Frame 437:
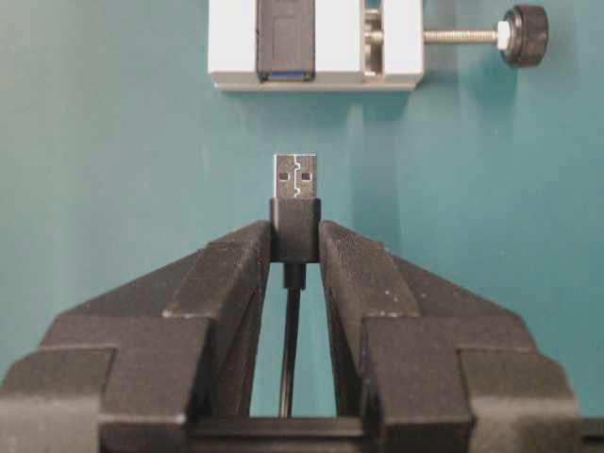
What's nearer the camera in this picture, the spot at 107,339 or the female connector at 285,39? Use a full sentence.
Comparing the spot at 107,339 and the female connector at 285,39, the smaller distance from the camera belongs to the spot at 107,339.
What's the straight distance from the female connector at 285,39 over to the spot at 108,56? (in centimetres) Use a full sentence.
The estimated distance from the spot at 108,56 to the female connector at 285,39 is 7.0 centimeters.
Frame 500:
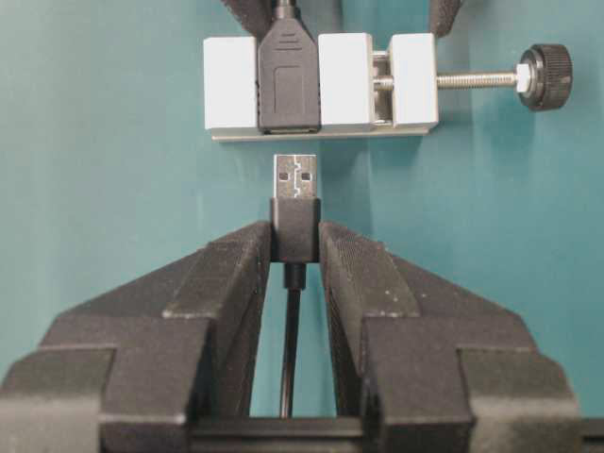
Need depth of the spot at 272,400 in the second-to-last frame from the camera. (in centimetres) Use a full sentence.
The range from the camera to the spot at 272,400 in the second-to-last frame is 19.8 centimeters.
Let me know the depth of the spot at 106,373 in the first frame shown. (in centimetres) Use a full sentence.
Seen from the camera, the spot at 106,373 in the first frame shown lies at a depth of 7.3 centimeters.
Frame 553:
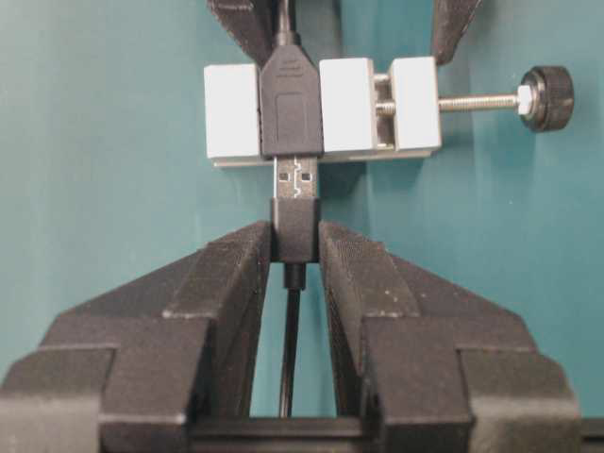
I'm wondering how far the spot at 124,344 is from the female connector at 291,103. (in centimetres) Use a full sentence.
The distance separating the female connector at 291,103 and the spot at 124,344 is roughly 10.5 centimeters.
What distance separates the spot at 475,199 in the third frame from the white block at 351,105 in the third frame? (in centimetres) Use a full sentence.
The distance of the spot at 475,199 in the third frame from the white block at 351,105 in the third frame is about 5.7 centimeters.
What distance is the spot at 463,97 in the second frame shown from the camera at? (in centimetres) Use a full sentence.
From the lens, the spot at 463,97 in the second frame shown is about 19.0 centimeters away.
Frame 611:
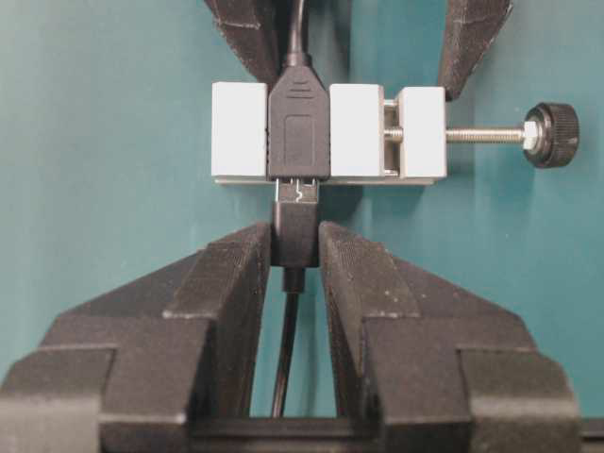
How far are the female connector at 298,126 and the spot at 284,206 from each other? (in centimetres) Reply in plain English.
Straight-line distance, the female connector at 298,126 to the spot at 284,206: 2.2 centimeters.
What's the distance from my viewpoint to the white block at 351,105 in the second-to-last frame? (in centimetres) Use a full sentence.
The camera is separated from the white block at 351,105 in the second-to-last frame by 15.4 centimeters.
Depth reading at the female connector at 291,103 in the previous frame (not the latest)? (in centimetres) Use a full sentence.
The female connector at 291,103 in the previous frame (not the latest) sits 16.8 centimeters from the camera.
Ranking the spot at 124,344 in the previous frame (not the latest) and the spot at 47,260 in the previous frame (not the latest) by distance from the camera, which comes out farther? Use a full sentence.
Of the spot at 124,344 in the previous frame (not the latest) and the spot at 47,260 in the previous frame (not the latest), the one with the larger depth is the spot at 47,260 in the previous frame (not the latest).
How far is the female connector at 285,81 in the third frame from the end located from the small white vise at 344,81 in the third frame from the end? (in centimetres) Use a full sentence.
The small white vise at 344,81 in the third frame from the end lies at a distance from the female connector at 285,81 in the third frame from the end of about 1.5 centimeters.
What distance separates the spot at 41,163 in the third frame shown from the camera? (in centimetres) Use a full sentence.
Judging by eye, the spot at 41,163 in the third frame shown is 18.7 centimeters from the camera.
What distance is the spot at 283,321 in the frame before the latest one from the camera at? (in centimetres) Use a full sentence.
The spot at 283,321 in the frame before the latest one is at a depth of 18.3 centimeters.
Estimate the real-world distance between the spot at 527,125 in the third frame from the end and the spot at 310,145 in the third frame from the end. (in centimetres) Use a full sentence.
distance from the spot at 527,125 in the third frame from the end to the spot at 310,145 in the third frame from the end is roughly 6.7 centimeters
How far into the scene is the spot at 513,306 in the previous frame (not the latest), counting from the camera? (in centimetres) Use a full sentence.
From where the picture was taken, the spot at 513,306 in the previous frame (not the latest) is about 18.4 centimeters away.
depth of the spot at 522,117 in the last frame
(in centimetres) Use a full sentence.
The spot at 522,117 in the last frame lies at roughly 19.0 centimeters from the camera.
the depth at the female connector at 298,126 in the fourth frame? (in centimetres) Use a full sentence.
The female connector at 298,126 in the fourth frame is at a depth of 16.7 centimeters.
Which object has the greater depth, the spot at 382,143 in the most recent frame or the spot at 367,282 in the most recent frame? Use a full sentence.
Between the spot at 382,143 in the most recent frame and the spot at 367,282 in the most recent frame, the greater distance from the camera belongs to the spot at 382,143 in the most recent frame.
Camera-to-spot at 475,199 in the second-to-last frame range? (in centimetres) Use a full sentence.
From where the picture was taken, the spot at 475,199 in the second-to-last frame is about 18.7 centimeters away.
